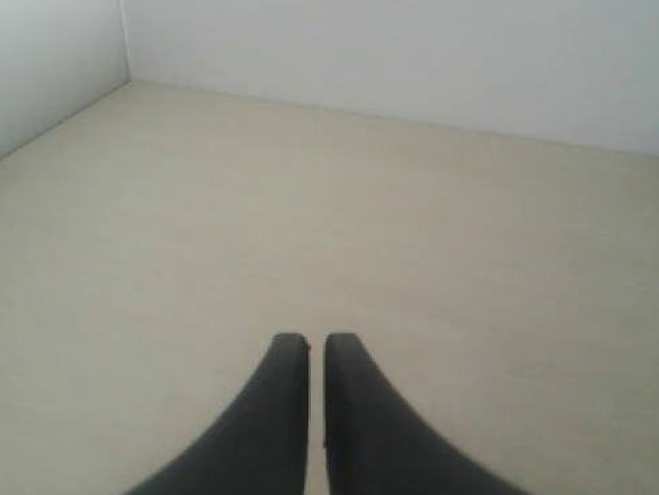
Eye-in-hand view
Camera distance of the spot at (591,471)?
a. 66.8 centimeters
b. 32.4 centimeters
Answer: b.
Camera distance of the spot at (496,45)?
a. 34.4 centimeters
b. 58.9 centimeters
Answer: b.
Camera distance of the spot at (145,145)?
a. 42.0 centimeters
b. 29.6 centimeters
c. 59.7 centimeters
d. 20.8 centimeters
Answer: c.
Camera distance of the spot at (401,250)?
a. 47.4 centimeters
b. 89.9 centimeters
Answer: a.
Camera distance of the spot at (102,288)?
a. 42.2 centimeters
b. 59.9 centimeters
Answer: a.
